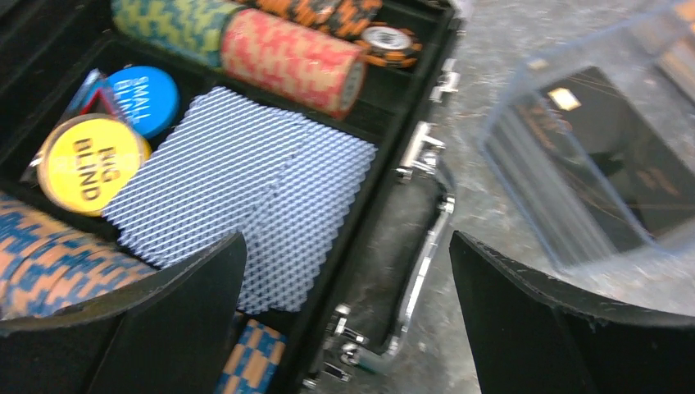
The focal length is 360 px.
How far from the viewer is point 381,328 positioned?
0.17 meters

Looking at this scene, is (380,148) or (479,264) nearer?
(479,264)

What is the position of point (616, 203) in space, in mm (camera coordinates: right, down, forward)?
(110, 2, 147)

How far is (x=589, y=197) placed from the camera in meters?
0.15

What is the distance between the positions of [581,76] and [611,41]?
3.52 inches

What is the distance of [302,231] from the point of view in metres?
0.16

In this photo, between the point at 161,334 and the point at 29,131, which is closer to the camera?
the point at 161,334

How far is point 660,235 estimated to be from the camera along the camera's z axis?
0.15 metres

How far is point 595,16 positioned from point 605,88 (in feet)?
0.35

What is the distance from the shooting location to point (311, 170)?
171 mm

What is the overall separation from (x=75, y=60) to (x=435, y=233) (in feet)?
0.74

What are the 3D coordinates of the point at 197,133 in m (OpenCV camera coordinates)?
(-0.081, -0.034, 0.183)

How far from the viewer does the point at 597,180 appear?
0.15 meters

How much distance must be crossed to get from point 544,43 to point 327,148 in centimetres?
17.1

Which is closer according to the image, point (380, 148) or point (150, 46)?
point (380, 148)

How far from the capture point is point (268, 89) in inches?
7.52

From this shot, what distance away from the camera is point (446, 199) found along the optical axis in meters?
0.18
